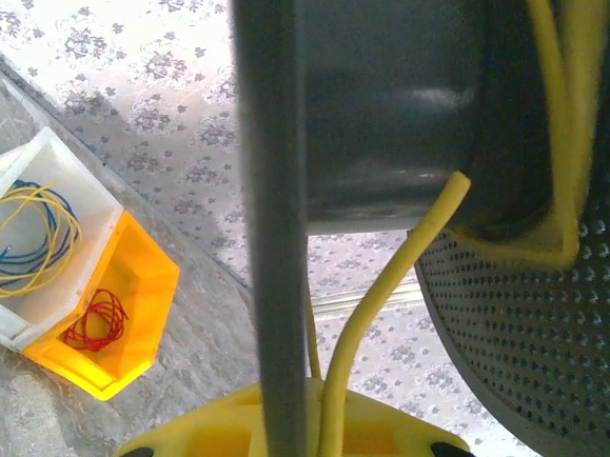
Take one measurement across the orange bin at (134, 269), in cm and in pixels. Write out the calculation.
Physical size ≈ 18.1 cm
Edge pixels: (71, 380), (163, 253)
Apparent size = √((163 - 71)² + (380 - 253)²) = 157 px
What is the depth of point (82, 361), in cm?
43.1
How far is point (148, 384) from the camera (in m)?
0.57
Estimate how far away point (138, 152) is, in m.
0.59
